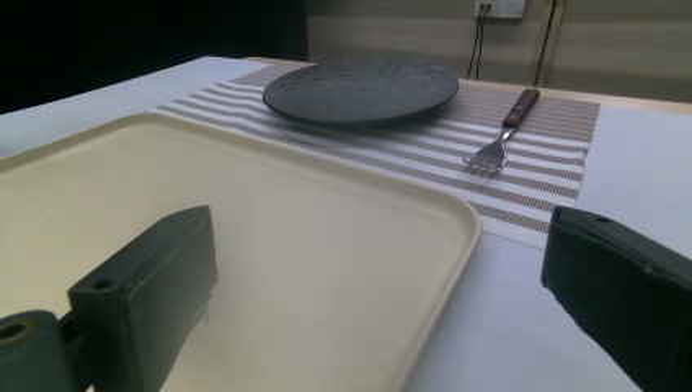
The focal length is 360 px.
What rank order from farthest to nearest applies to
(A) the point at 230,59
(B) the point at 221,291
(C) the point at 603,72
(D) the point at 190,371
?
(C) the point at 603,72 → (A) the point at 230,59 → (B) the point at 221,291 → (D) the point at 190,371

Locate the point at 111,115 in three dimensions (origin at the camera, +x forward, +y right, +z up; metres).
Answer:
(0.423, -0.280, 0.096)

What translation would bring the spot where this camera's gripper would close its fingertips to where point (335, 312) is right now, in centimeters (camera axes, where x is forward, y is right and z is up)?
(5.1, -1.3, -4.7)

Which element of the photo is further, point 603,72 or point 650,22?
point 603,72

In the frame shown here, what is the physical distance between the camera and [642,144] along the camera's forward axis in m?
0.277

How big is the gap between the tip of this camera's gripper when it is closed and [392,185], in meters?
0.129

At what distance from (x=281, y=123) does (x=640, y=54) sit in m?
1.361

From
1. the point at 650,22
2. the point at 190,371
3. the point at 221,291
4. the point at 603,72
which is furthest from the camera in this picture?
the point at 603,72

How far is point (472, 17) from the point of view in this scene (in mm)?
1318

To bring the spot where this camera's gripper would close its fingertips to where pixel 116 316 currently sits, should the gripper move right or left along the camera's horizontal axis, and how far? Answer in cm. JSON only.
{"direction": "left", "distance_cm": 4.5}

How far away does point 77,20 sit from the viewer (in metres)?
0.696

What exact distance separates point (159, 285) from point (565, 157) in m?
0.290

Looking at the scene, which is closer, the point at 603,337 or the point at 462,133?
the point at 603,337

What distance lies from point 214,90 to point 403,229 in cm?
37.4

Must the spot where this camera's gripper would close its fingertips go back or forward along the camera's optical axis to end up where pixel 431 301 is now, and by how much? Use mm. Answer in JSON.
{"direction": "forward", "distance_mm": 51}

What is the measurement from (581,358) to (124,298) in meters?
0.161

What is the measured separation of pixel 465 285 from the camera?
0.568 feet

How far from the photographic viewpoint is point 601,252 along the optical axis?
7.1cm

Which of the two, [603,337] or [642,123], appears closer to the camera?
[603,337]

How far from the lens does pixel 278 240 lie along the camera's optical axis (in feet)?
0.682

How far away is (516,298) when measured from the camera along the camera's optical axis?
0.166 meters

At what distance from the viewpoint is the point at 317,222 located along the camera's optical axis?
22.0cm

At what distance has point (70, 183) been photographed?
0.283 m

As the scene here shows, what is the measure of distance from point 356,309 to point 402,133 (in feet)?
0.655

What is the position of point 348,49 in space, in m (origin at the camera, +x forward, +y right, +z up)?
(1.583, 0.014, 0.651)

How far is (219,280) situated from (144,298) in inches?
5.26

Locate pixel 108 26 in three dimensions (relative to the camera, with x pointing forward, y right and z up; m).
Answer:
(0.746, -0.502, 0.358)
